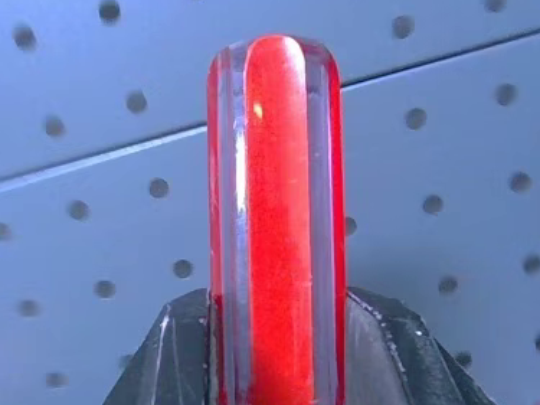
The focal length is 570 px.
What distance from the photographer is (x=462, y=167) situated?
0.161 metres

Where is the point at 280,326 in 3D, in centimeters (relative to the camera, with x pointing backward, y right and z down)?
(-8.9, 0.2, 2.0)

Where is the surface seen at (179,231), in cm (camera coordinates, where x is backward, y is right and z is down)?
(-16.1, -2.6, 0.8)

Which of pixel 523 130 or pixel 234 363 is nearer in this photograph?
pixel 234 363

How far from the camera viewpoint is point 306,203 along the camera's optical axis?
0.301 ft

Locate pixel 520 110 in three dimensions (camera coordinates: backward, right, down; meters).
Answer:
(-0.159, 0.067, -0.024)

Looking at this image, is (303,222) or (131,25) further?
(131,25)

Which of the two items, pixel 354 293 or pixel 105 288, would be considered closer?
pixel 354 293

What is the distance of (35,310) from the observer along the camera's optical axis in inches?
6.44

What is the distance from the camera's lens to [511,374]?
0.168 metres

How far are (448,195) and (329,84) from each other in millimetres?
79

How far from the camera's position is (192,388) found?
0.222 feet

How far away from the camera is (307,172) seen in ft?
0.302

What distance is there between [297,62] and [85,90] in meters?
0.082

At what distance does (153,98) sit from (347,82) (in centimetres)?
5.3

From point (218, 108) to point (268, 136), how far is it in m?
0.011

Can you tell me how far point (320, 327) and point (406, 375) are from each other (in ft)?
0.067

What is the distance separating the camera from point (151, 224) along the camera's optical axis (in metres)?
0.161

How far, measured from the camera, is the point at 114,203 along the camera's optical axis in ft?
0.525

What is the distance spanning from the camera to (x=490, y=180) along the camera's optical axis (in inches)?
6.35

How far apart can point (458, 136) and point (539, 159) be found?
2.3cm
